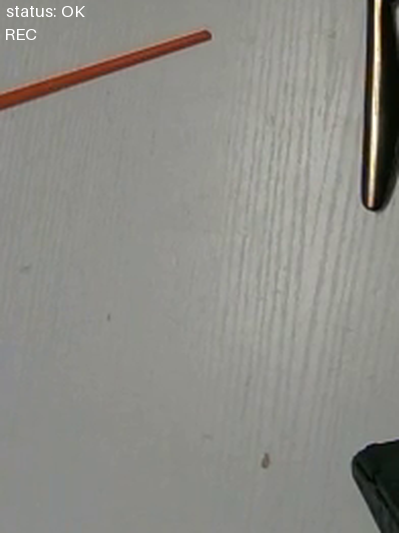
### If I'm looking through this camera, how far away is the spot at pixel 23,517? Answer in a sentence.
As far as I can tell, the spot at pixel 23,517 is 417 millimetres from the camera.

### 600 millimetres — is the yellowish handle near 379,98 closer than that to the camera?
Yes

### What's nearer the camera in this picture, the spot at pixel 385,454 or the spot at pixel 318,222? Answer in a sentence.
Weighing the spot at pixel 385,454 against the spot at pixel 318,222 for camera distance, the nearer is the spot at pixel 385,454.

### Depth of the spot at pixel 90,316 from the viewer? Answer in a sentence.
The scene depth at the spot at pixel 90,316 is 404 millimetres.

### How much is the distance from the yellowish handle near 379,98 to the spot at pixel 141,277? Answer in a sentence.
The distance of the yellowish handle near 379,98 from the spot at pixel 141,277 is about 142 millimetres.

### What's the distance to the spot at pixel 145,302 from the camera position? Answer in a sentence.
From the viewpoint of this photo, the spot at pixel 145,302 is 395 millimetres away.

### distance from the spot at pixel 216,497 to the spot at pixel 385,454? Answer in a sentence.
Measured in 3D, the distance from the spot at pixel 216,497 to the spot at pixel 385,454 is 249 millimetres.

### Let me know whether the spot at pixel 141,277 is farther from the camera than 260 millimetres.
Yes

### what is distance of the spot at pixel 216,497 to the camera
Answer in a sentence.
The spot at pixel 216,497 lies at roughly 382 millimetres from the camera.

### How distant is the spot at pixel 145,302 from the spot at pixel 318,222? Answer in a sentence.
The vector from the spot at pixel 318,222 to the spot at pixel 145,302 has a length of 93 millimetres.

